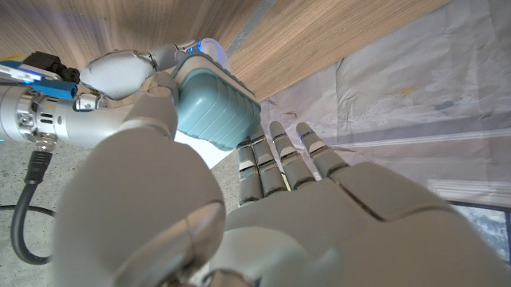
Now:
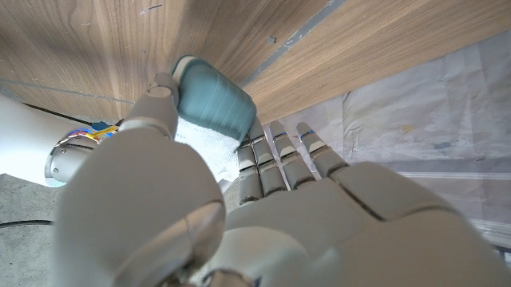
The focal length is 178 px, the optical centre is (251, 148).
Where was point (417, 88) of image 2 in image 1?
[417, 45]
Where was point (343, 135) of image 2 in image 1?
[337, 106]
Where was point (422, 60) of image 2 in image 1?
[423, 11]
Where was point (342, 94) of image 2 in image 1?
[336, 62]
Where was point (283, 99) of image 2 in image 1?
[273, 71]
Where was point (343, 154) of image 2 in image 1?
[338, 126]
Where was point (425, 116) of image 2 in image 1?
[425, 76]
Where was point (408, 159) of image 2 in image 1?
[407, 124]
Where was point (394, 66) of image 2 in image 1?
[391, 22]
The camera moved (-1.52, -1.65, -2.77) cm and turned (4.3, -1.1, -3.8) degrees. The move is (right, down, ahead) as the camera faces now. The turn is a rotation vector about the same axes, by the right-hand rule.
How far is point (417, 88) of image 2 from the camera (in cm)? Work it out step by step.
Match in image 1: (417, 45)
Lens distortion: small, but non-square pixels can throw off triangulation
Depth ≈ 35.5 cm
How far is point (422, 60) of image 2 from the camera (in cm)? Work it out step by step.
Match in image 1: (423, 11)
Lens distortion: small, but non-square pixels can throw off triangulation
Depth ≈ 33.9 cm
